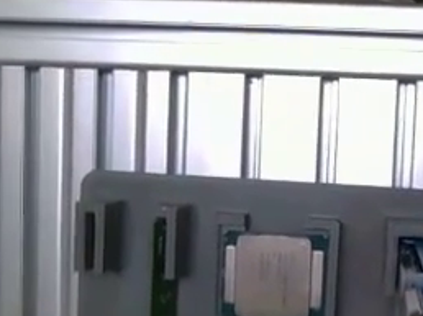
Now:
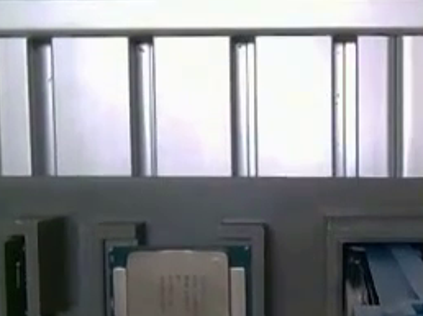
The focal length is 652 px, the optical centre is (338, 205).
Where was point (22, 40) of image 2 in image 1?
[166, 72]
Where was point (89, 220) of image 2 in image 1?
[210, 209]
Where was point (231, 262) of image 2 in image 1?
[314, 247]
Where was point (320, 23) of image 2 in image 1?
[389, 70]
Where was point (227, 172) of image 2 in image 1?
[312, 178]
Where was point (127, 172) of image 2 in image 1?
[237, 174]
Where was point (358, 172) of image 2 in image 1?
[411, 184]
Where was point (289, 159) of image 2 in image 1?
[360, 171]
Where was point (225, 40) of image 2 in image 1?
[316, 79]
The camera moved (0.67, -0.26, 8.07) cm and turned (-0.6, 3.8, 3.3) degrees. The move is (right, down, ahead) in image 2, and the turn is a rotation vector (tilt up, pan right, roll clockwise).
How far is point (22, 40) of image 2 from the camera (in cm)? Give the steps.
In image 1: (166, 72)
Lens distortion: small
Corrected for the turn = (166, 72) rotated by (0.6, -3.8, -3.3) degrees = (111, 74)
Parallax in x = 111 - 22 = 89 px
Pixels from centre = 111 - 338 = -227 px
Depth = (focal length × move right - pixels from centre × move ahead) / parallax = (652 × 0.67 - (-227) × 8.07) / 89 = (436.84 - (-1831.89)) / 89 = 2268.73 / 89 = 25.5 cm
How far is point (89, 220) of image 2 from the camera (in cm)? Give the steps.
In image 1: (210, 209)
Lens distortion: small
Corrected for the turn = (210, 209) rotated by (0.6, -3.8, -3.3) degrees = (165, 211)
Parallax in x = 165 - 89 = 76 px
Pixels from centre = 165 - 338 = -173 px
Depth = (focal length × move right - pixels from centre × move ahead) / parallax = (652 × 0.67 - (-173) × 8.07) / 76 = (436.84 - (-1396.11)) / 76 = 1832.95 / 76 = 24.1 cm
